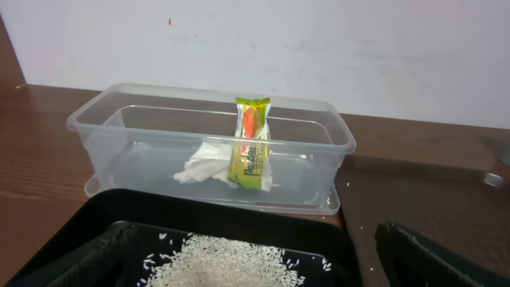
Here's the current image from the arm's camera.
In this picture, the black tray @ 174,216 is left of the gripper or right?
Left.
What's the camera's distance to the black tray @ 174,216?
Roughly 289 millimetres.
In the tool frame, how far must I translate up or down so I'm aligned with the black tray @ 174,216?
Down 128 millimetres.
